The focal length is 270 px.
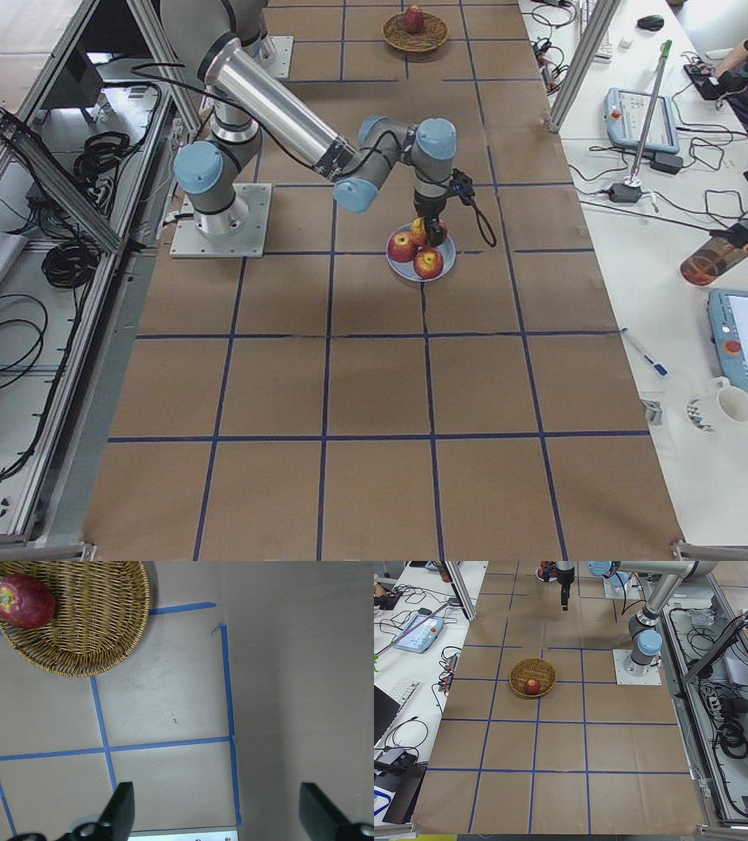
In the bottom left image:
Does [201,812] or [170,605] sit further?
[201,812]

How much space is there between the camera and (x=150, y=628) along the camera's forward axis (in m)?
0.455

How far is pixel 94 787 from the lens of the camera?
53.4cm

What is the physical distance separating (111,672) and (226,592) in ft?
0.776

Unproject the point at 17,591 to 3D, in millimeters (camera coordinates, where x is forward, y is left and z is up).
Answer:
(378, 242, 154)

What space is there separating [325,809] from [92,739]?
46.1 centimetres

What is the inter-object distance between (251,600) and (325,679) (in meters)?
0.186

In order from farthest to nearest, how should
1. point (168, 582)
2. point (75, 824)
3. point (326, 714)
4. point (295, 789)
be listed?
point (75, 824) → point (295, 789) → point (326, 714) → point (168, 582)

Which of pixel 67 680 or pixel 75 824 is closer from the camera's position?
pixel 67 680

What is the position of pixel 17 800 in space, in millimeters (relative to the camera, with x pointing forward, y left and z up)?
(548, 352, -206)

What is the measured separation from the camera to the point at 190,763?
1.682 feet

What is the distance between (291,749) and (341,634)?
8.43 inches

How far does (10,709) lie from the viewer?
50.0 cm

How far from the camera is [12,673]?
48.2cm

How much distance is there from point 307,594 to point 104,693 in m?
0.380

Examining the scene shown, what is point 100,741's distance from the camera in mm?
509

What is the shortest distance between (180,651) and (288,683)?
194mm

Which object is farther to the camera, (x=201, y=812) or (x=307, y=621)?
(x=201, y=812)

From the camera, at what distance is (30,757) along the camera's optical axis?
0.522 metres

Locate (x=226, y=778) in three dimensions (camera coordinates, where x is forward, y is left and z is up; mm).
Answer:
(517, -71, -149)

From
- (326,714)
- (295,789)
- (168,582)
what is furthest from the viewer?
(295,789)

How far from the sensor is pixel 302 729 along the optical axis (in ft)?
1.596

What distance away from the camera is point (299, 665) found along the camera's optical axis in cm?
46.0
